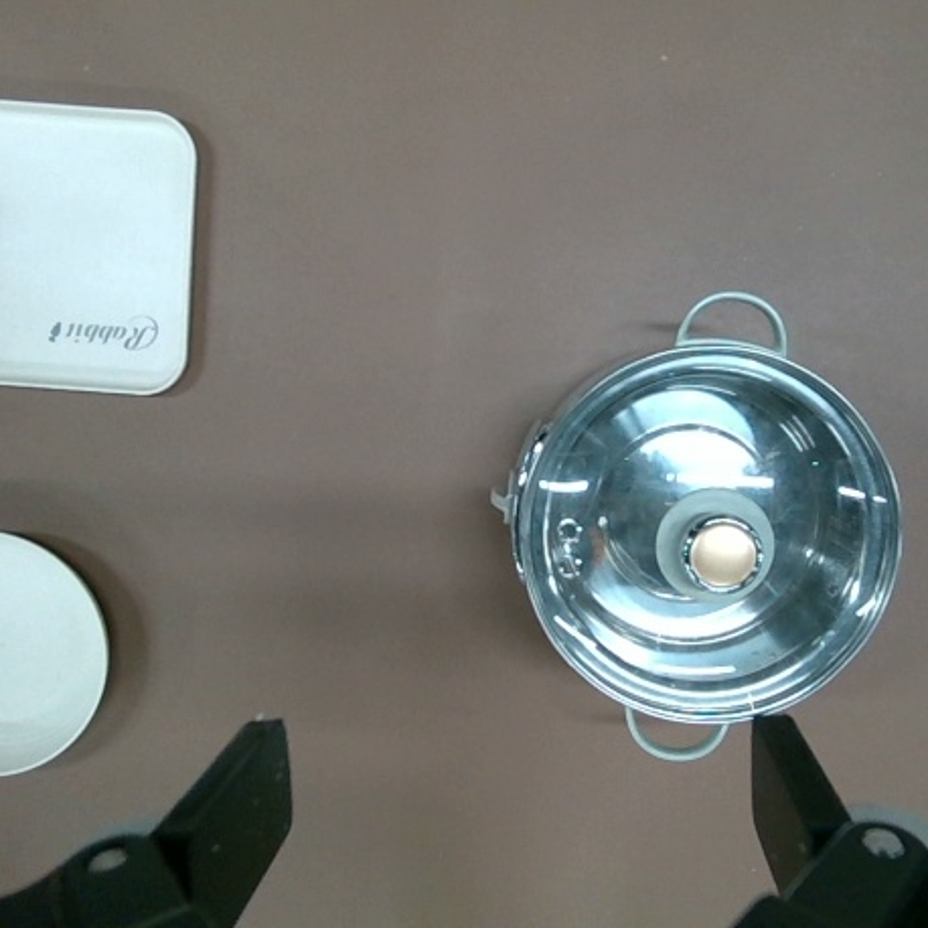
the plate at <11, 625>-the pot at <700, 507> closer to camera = pot
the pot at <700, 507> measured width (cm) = 23.9
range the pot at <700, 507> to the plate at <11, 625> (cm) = 57.2
